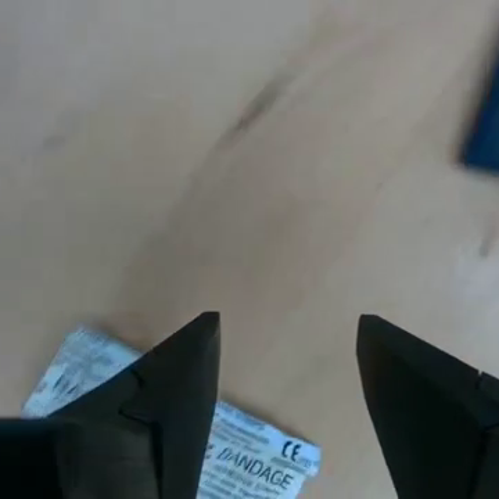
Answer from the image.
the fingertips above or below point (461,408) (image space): above
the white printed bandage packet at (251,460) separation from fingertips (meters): 0.059
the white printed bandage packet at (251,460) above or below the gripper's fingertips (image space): below
